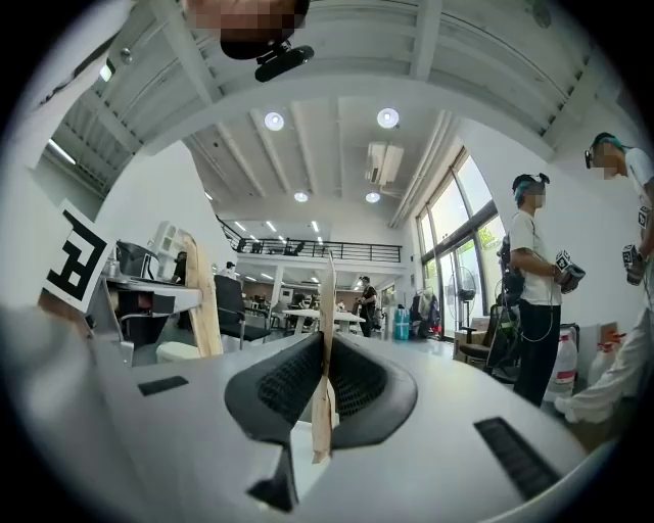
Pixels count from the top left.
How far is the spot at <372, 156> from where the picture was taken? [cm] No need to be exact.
393 centimeters

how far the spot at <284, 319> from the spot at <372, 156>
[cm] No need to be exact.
517 centimeters

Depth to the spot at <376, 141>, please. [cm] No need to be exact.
390 centimeters

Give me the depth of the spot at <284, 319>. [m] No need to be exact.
3.82 meters

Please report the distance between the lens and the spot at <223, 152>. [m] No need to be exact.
4.35 meters

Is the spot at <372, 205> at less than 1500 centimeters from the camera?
yes

